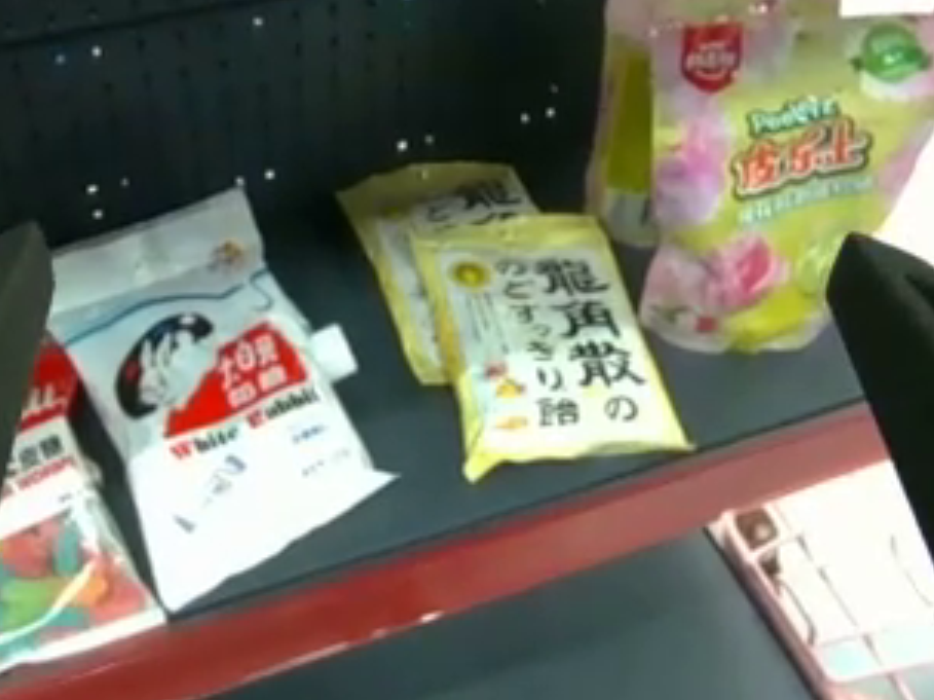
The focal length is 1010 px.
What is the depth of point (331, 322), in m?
0.651
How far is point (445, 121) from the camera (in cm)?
73.0
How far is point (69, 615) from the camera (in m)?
0.504
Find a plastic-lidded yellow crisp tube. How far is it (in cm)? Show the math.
Position in the image: (547, 356)
Endpoints: (446, 365), (636, 324)
Size in pixels = √((636 - 446)² + (365 - 324)²) = 194 px
Actual size ≈ 12.5 cm
Depth = focal length × actual size / size in pixels = 1010 × 12.5 / 194 = 65.1 cm
